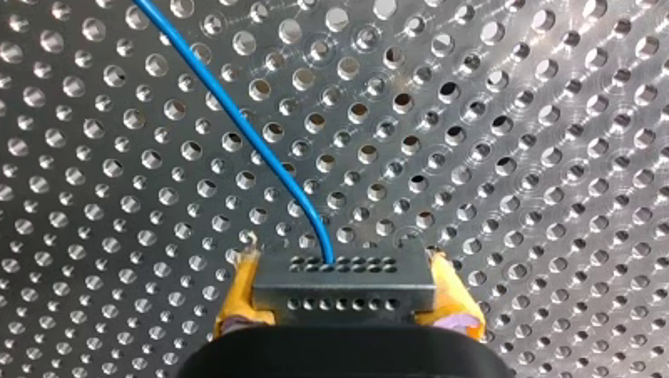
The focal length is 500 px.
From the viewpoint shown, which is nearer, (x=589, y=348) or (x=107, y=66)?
(x=107, y=66)

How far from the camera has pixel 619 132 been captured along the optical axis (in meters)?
0.224

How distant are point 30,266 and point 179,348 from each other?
9.2cm

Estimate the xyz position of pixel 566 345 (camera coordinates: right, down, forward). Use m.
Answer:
(0.129, 0.087, 0.279)

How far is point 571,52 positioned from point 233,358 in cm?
19.3

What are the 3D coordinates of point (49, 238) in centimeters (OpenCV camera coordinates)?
(-14.9, 2.6, 26.5)

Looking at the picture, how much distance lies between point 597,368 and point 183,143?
0.260m

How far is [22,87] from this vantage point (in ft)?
0.746

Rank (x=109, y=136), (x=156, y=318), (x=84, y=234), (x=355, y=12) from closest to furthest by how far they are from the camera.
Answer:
(x=355, y=12), (x=109, y=136), (x=84, y=234), (x=156, y=318)

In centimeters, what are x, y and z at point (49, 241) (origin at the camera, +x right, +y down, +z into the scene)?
(-14.9, 2.8, 26.5)

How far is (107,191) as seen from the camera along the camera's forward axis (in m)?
0.251

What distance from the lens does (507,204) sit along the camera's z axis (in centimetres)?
24.4

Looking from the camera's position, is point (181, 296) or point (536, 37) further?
point (181, 296)

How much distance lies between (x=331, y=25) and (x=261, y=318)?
13.7 centimetres

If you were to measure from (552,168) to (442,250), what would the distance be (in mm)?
65

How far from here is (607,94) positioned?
217 mm

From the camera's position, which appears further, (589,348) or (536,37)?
(589,348)

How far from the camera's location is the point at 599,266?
0.255 meters

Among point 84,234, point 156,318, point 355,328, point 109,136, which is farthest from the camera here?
point 156,318

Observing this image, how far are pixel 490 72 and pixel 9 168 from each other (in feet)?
0.759

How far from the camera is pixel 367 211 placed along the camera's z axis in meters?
0.250

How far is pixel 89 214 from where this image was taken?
0.256 meters

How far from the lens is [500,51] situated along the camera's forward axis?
0.693ft
